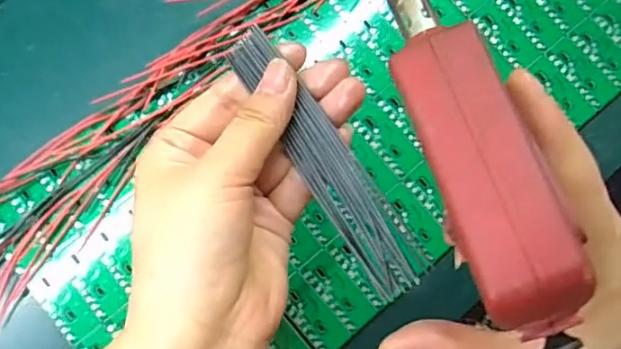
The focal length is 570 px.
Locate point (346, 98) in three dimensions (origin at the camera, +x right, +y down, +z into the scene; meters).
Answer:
(0.014, -0.029, 0.219)

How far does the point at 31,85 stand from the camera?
0.345m

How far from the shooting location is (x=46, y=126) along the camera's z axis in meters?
0.345

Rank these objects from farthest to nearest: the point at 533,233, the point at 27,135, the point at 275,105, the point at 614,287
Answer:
1. the point at 27,135
2. the point at 275,105
3. the point at 614,287
4. the point at 533,233

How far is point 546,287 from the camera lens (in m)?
0.141

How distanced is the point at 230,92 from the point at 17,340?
0.677 feet

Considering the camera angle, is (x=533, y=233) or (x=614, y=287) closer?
(x=533, y=233)

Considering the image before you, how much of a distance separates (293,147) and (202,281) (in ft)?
0.228

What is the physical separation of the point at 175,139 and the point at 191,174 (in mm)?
29

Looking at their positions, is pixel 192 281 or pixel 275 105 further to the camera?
pixel 275 105

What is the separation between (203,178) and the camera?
0.199 m

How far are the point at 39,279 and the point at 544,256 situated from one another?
0.925 feet

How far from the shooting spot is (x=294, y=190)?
0.770ft

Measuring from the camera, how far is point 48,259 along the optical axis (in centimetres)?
32.4

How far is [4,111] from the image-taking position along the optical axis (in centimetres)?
34.3

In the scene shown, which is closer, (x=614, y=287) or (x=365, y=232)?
(x=614, y=287)

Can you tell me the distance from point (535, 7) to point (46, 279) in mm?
336

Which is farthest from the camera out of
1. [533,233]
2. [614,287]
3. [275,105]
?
[275,105]

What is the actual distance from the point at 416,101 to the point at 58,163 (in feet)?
0.808

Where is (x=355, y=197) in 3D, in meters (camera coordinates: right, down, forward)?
(0.018, 0.009, 0.223)

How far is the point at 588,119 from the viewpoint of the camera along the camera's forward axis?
1.135 feet

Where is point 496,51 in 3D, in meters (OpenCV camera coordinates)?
(0.116, -0.077, 0.352)

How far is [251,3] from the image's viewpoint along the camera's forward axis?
0.343 metres
